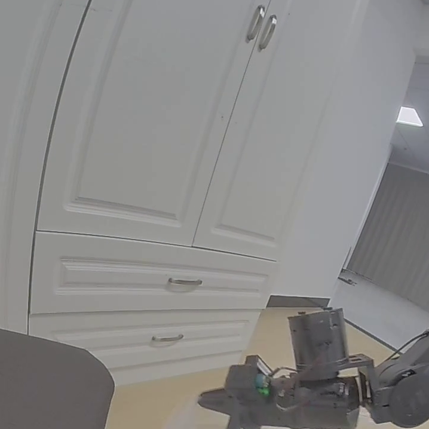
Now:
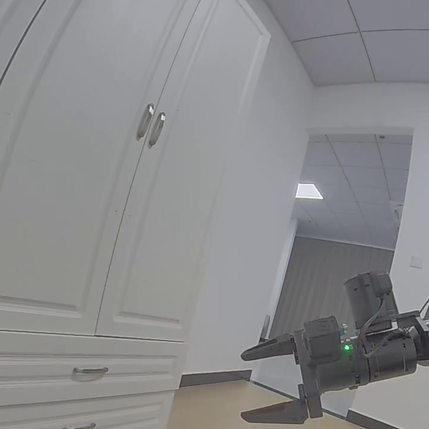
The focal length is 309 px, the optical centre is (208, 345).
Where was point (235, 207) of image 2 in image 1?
[333, 125]
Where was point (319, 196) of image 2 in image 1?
[419, 123]
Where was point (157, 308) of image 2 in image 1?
[255, 224]
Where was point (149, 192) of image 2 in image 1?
[257, 99]
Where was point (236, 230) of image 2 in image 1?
[332, 150]
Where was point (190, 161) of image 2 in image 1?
[300, 69]
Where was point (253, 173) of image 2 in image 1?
[354, 90]
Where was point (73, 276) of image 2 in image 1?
[175, 184]
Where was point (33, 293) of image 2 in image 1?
[134, 199]
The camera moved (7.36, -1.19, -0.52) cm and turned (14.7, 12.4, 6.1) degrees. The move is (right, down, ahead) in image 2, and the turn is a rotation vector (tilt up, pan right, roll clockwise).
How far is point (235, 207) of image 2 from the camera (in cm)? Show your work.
Match in image 1: (333, 125)
Lens distortion: too large to triangulate
Depth by eye ≈ 196.7 cm
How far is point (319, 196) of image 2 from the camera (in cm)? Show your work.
Match in image 1: (419, 123)
Lens distortion: too large to triangulate
Depth by eye ≈ 481.7 cm
